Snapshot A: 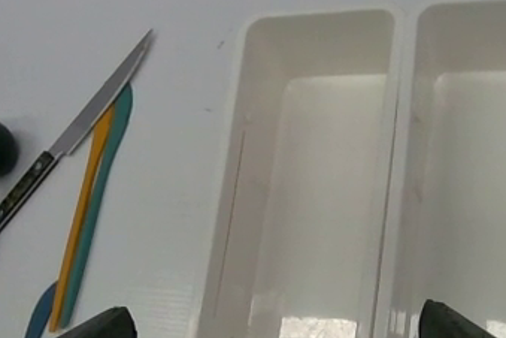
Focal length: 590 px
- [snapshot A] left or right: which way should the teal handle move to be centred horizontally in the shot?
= right
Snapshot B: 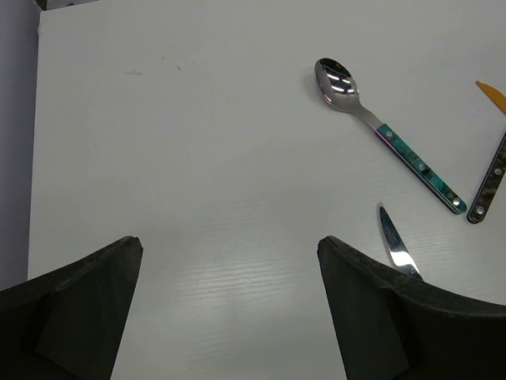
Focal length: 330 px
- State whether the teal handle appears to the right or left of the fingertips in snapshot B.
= right
